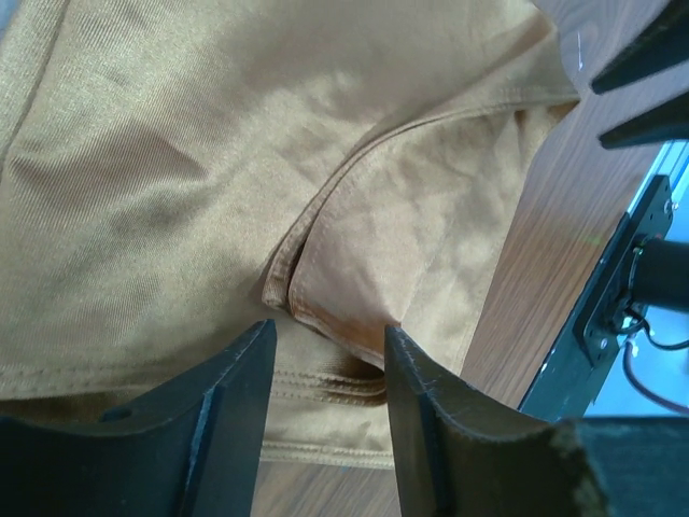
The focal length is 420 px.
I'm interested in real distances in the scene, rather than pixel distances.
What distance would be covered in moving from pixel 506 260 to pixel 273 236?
0.17 m

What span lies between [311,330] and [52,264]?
0.312 feet

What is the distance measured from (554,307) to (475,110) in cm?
21.3

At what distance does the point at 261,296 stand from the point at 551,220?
23.3cm

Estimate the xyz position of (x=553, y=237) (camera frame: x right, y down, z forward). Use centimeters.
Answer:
(15.0, -1.8, 31.0)

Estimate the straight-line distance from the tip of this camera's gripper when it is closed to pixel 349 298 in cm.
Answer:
3.9

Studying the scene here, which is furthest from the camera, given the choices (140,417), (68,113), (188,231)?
(188,231)

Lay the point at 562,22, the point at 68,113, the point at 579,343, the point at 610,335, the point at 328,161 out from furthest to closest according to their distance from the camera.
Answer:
the point at 610,335
the point at 579,343
the point at 562,22
the point at 328,161
the point at 68,113

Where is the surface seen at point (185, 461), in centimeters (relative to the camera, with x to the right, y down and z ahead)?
(-2.6, 3.1, 6.4)

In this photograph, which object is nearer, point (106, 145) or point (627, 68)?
point (106, 145)

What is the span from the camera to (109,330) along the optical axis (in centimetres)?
12.9

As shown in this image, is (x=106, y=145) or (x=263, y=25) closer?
(x=106, y=145)

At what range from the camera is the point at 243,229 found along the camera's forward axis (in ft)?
0.50

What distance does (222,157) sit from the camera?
0.469 ft

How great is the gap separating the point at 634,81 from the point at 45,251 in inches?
9.20

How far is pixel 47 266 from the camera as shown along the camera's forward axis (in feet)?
0.38

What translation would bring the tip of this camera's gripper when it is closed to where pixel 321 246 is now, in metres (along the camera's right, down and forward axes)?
(-0.004, -0.031, 0.026)

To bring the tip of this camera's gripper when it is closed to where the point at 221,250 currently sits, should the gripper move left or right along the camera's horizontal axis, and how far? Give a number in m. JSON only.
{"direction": "left", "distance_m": 0.038}

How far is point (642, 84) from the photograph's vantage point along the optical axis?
0.36 meters

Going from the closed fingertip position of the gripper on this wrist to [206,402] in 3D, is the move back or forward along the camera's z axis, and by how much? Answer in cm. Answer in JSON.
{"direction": "back", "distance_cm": 7.0}

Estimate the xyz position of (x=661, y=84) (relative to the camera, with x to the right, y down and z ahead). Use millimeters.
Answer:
(292, -167, 391)

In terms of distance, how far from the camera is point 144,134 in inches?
5.01

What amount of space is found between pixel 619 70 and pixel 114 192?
201mm

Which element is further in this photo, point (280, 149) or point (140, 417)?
point (280, 149)

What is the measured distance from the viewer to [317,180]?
169 millimetres

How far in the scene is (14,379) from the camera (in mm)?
114

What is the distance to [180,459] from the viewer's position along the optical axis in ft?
0.20
